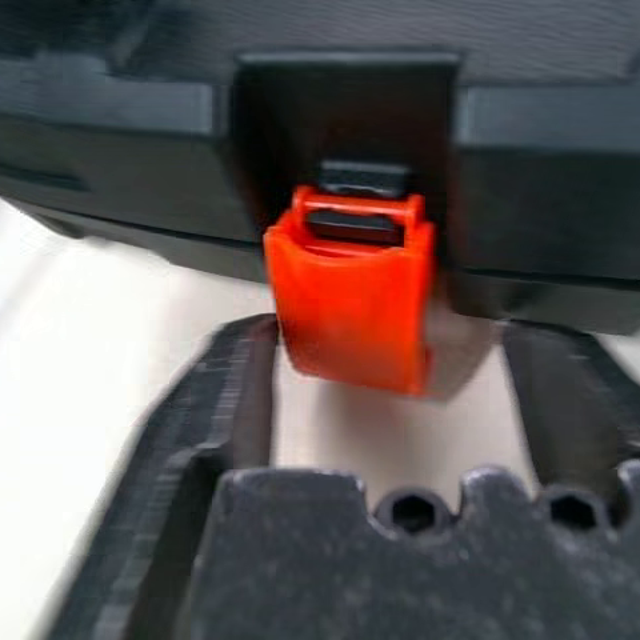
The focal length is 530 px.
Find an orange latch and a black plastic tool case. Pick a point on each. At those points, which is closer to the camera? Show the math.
Orange latch: pixel (351, 296), depth ≈ 9.2 cm
Black plastic tool case: pixel (591, 146), depth ≈ 6.5 cm
Compare the depths: 6.5 < 9.2
Answer: black plastic tool case
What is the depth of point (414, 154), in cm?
8.5
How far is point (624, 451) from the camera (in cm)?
6.7
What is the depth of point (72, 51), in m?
0.091
